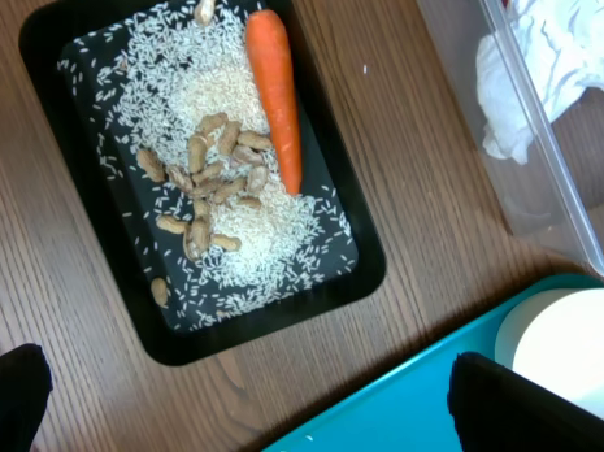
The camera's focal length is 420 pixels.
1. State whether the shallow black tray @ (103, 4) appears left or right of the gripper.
Left, judging by the image.
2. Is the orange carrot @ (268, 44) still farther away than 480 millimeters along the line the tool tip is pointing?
no
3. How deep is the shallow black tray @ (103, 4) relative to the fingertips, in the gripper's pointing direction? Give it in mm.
Approximately 271 millimeters.
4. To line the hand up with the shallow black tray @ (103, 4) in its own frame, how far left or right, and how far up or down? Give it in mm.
Move 107 millimeters to the left and 78 millimeters up.
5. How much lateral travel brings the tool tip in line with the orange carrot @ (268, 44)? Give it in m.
0.012 meters to the right, more or less.
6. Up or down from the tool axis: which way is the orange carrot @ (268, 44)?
To aim directly at the orange carrot @ (268, 44), the end effector must shift, in its own frame, up.
